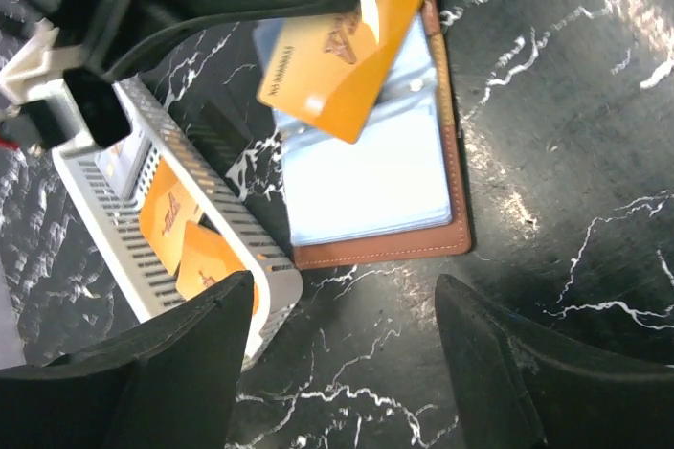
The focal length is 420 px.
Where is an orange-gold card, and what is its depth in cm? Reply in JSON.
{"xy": [334, 48], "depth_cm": 19.5}
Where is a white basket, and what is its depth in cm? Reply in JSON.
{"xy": [109, 214], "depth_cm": 32.1}
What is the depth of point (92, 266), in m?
0.40
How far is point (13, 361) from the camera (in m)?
0.51
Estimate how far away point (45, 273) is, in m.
0.47
